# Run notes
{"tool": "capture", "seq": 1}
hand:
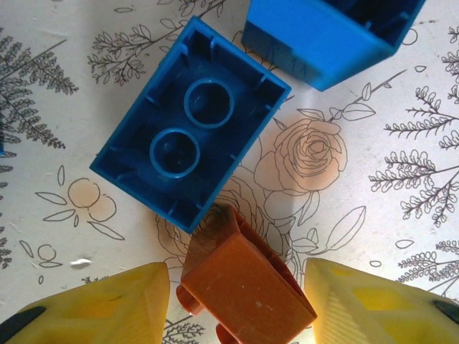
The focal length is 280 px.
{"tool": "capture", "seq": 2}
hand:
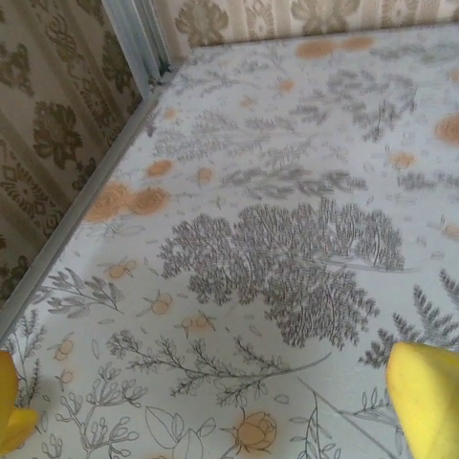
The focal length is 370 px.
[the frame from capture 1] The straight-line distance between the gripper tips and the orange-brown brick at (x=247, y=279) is three centimetres.
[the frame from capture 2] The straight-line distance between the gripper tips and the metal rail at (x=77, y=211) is thirty centimetres.
